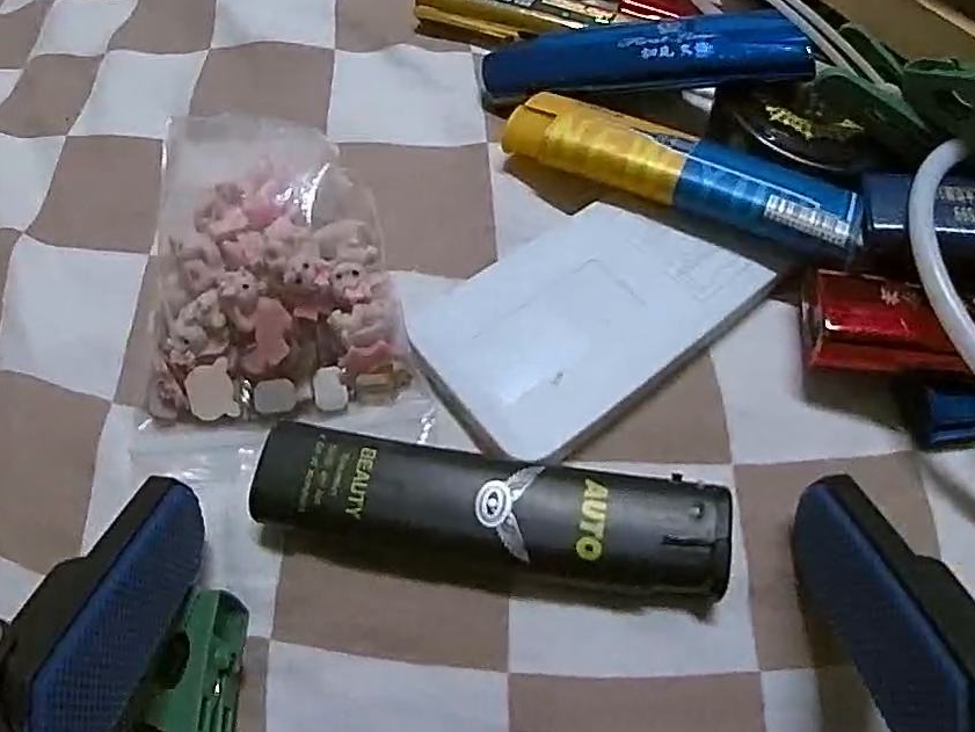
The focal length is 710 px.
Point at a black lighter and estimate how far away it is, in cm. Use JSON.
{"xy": [605, 529], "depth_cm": 10.3}
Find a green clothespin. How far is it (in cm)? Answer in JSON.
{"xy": [194, 712], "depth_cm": 8.8}
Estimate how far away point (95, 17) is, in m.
0.21
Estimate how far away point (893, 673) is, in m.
0.07
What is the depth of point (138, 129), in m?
0.18
